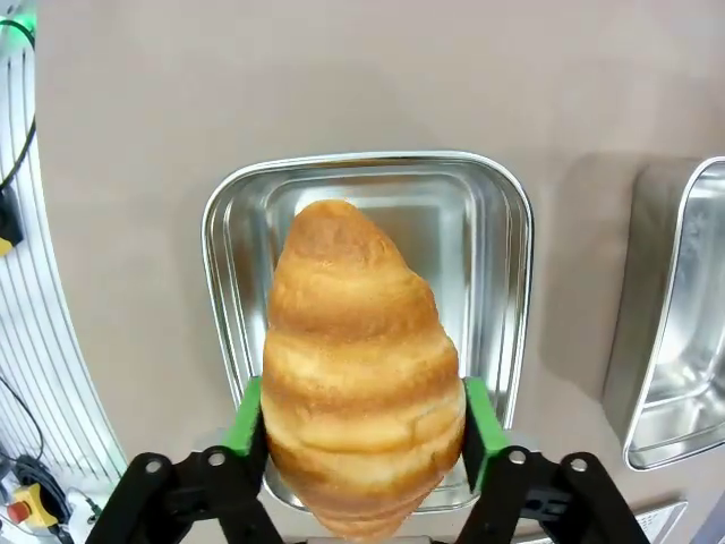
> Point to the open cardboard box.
not found
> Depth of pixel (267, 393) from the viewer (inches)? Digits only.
4.3
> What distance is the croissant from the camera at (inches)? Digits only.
3.9
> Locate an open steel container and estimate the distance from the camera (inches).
(499, 249), 7.2 inches
